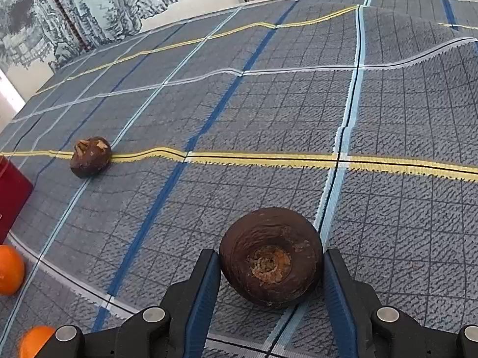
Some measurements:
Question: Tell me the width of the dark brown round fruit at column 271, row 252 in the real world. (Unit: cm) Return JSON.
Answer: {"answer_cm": 4}

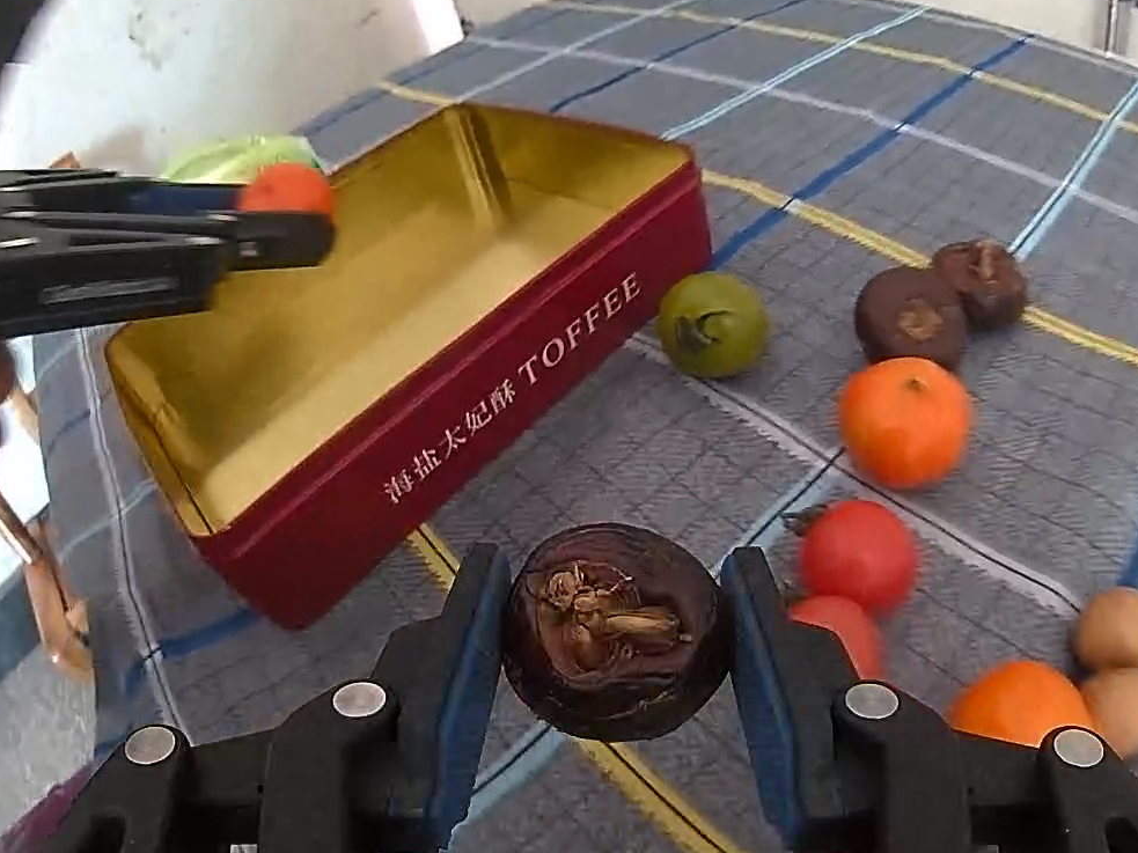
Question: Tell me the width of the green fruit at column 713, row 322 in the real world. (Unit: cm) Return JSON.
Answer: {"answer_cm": 4}

